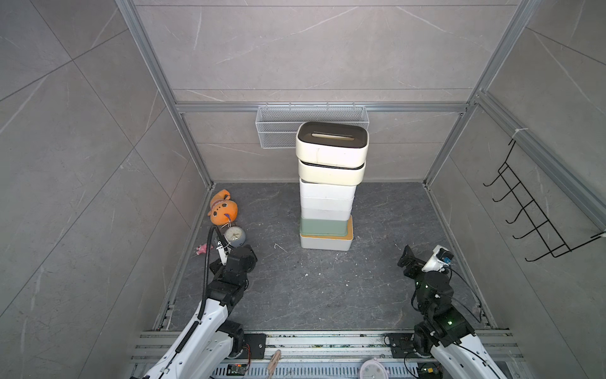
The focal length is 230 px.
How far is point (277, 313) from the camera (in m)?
0.820
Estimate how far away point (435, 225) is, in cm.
106.3
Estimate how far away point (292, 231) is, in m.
1.045
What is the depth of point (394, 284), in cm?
88.8
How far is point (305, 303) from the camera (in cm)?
84.0
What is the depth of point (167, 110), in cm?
91.4
